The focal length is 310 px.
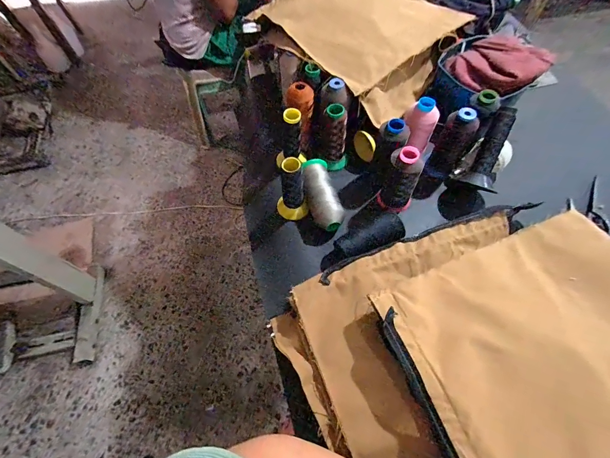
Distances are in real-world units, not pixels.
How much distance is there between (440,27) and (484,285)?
1.805 ft

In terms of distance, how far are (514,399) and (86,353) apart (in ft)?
4.873

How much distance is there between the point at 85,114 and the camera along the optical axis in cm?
203.3

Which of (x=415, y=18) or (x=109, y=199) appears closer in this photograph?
(x=415, y=18)

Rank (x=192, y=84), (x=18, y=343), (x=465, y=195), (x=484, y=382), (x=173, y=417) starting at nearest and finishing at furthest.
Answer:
(x=484, y=382)
(x=465, y=195)
(x=173, y=417)
(x=18, y=343)
(x=192, y=84)

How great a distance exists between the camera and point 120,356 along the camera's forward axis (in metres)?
1.263

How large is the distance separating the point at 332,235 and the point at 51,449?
1377 millimetres

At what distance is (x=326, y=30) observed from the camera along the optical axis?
0.625m

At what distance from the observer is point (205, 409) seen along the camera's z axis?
1.173 meters

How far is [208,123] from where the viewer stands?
173.7 centimetres

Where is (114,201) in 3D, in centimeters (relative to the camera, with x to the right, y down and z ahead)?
(-103.6, -15.0, 167.1)

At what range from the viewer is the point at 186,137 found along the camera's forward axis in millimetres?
1900

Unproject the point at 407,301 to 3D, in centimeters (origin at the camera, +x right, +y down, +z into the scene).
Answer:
(13.2, 9.4, 39.6)

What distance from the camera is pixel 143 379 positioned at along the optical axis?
1225 mm

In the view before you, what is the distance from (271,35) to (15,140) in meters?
2.069

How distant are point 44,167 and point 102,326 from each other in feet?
3.736

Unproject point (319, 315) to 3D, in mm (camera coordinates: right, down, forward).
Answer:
(20, 121, 430)

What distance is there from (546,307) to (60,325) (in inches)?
65.30

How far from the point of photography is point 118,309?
54.02 inches

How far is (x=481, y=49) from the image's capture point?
0.623m

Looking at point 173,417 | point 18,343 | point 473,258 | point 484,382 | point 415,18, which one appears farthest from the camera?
point 18,343

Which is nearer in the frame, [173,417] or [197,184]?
[173,417]

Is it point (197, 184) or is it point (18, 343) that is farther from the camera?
point (197, 184)
